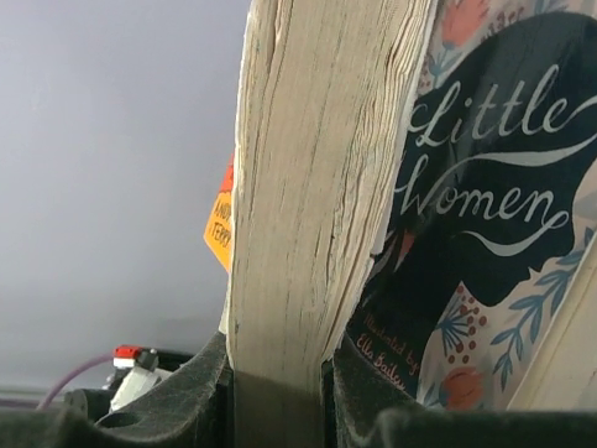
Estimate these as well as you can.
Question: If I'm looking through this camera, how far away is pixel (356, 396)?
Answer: about 3.2 inches

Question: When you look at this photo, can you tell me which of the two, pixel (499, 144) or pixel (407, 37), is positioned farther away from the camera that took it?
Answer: pixel (499, 144)

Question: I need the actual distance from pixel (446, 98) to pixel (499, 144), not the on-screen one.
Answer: about 1.7 inches

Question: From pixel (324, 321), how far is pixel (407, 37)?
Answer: about 2.2 inches

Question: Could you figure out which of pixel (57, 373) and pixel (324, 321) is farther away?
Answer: pixel (57, 373)

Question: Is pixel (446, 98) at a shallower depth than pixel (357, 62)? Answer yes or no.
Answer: no

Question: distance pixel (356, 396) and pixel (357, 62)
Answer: about 2.3 inches

